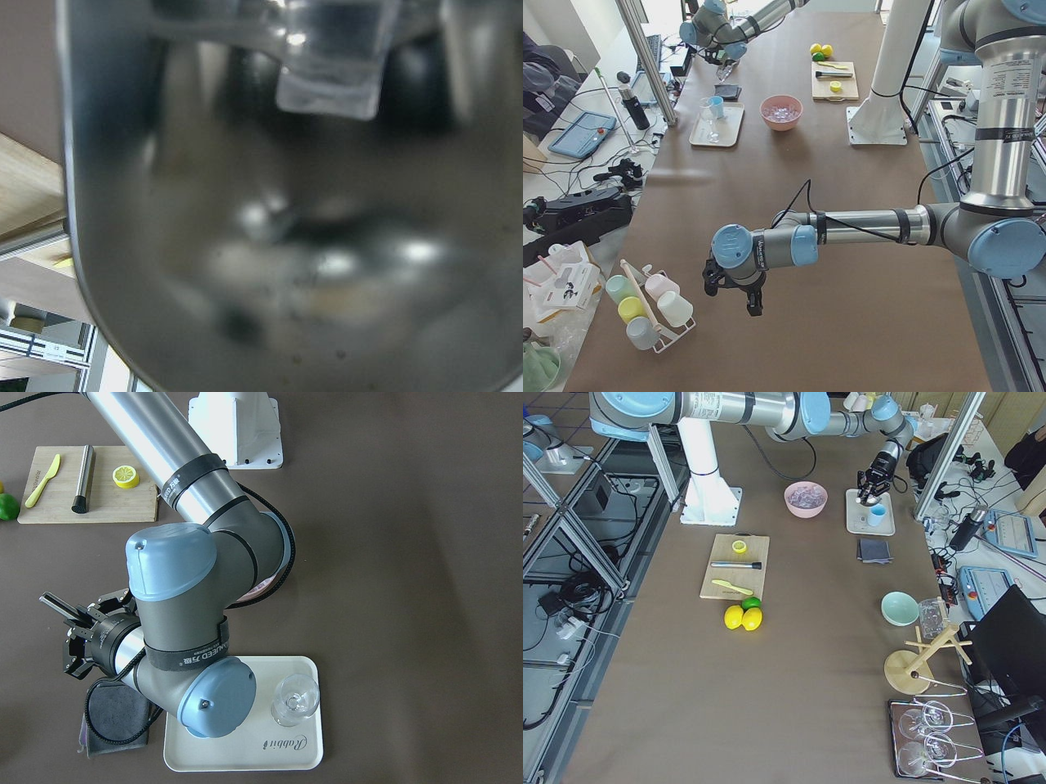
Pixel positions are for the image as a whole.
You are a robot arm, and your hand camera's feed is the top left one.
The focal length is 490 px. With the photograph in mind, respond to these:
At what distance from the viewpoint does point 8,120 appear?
18.00 inches

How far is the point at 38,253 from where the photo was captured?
693 millimetres

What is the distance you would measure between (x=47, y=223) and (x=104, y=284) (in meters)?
0.44

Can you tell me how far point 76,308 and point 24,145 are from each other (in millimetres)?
570

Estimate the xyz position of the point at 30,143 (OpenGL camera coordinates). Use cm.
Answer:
(-22.9, 5.2, -48.7)

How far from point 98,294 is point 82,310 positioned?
2.786 feet

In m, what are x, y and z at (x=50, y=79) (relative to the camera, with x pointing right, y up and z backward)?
(-0.175, 0.097, -0.406)

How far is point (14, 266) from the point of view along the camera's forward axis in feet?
2.61

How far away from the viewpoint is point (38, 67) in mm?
394

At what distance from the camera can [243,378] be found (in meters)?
0.21

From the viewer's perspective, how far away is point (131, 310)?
207mm

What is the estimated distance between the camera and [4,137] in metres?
0.47

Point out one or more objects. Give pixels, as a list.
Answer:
- scoop [329,265]

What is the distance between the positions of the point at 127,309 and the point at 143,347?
17 millimetres

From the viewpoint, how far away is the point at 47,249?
679mm
